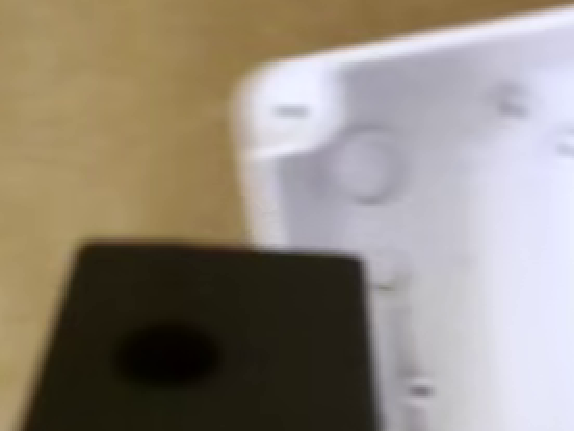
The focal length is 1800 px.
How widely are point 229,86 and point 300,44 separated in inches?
0.40

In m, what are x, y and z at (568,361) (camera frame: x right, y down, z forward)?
(0.036, 0.019, 0.229)

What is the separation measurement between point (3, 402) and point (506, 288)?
66 mm

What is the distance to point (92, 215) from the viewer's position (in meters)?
0.22

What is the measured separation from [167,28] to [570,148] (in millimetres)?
53

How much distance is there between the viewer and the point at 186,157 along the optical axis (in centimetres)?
22.3

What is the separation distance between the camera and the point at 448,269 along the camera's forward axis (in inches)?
8.89

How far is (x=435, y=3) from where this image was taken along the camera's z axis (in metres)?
0.22

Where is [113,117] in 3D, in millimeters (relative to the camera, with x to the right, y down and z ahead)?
(-21, -12, 222)

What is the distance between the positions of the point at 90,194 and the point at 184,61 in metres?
0.02

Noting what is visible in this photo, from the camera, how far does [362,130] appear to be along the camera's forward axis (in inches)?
8.74

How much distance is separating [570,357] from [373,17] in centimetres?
5.1

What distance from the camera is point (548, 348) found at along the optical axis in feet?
0.75

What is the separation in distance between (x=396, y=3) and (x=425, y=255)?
0.105 feet

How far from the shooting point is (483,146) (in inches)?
8.81

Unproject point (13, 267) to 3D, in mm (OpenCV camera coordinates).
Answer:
(-34, 7, 225)

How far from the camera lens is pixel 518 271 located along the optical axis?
8.92 inches

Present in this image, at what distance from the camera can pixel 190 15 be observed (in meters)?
0.22
